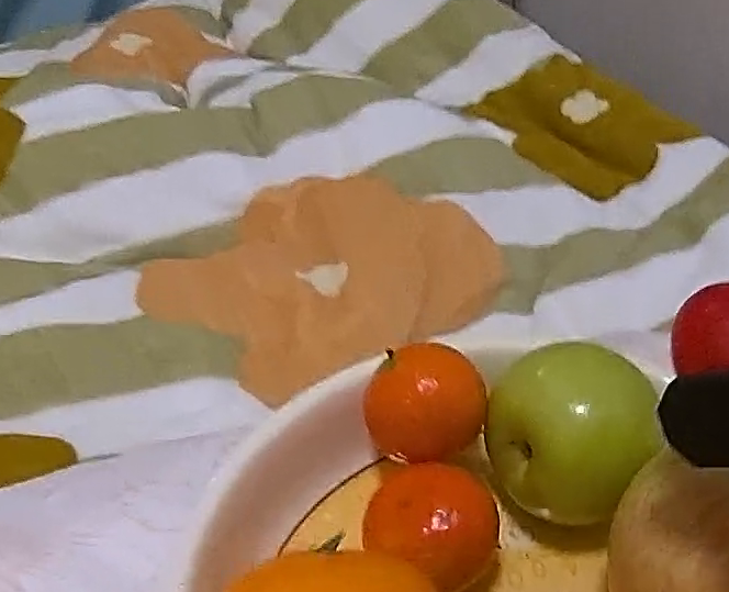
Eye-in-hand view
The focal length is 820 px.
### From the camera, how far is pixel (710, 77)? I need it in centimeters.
101.0 centimeters

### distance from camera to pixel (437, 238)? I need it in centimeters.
64.9 centimeters

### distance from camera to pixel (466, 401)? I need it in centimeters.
23.0 centimeters

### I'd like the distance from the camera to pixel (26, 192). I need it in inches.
27.0 inches

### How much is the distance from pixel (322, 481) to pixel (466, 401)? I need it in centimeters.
5.1 centimeters

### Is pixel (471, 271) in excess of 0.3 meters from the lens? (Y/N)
Y

